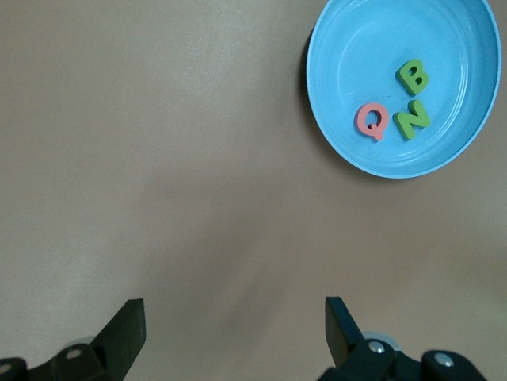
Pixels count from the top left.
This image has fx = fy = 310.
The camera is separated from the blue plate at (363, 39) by 0.295 meters.
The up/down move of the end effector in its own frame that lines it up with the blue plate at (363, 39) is 0.191 meters up.
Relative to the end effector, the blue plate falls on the right.
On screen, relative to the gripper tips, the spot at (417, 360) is lower.
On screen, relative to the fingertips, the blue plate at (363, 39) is higher.
